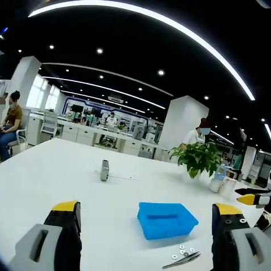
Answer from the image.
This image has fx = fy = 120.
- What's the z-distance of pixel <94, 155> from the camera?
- Maybe 82.0 cm.
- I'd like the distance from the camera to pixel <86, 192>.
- Roughly 36.7 cm.
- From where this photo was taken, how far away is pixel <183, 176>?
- About 78.8 cm from the camera.
